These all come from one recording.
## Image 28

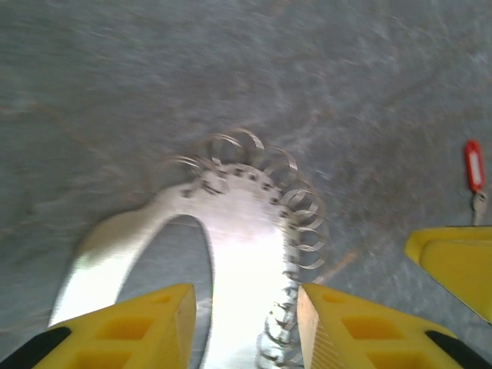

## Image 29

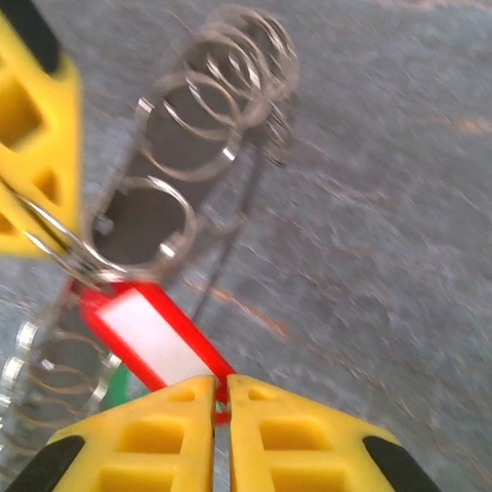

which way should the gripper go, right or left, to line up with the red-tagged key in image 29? Left
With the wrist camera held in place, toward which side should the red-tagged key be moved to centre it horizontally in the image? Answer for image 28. Left
